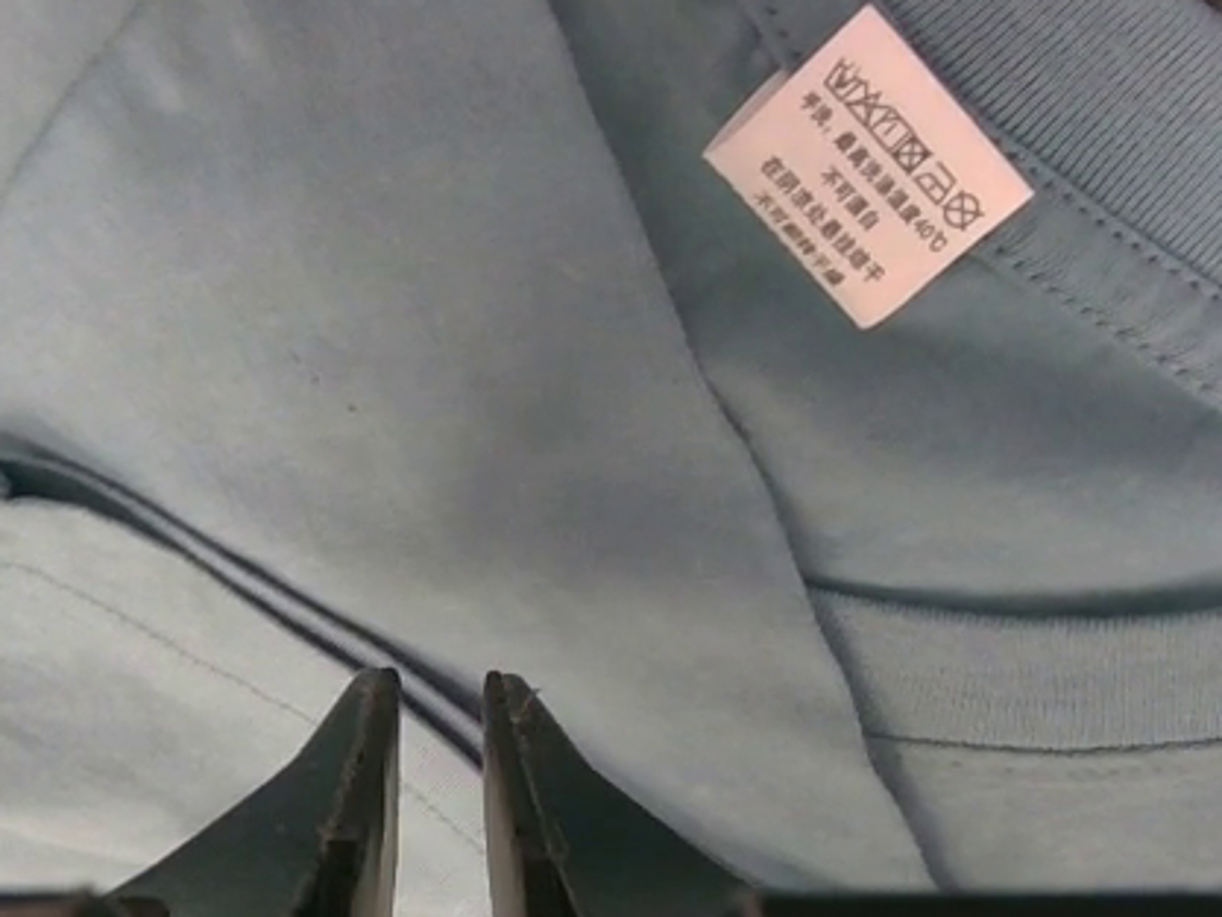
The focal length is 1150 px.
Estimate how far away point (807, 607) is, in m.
0.15
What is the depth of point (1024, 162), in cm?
11.4
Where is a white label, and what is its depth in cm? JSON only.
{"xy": [854, 153], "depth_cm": 10.9}
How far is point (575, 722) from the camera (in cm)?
17.5
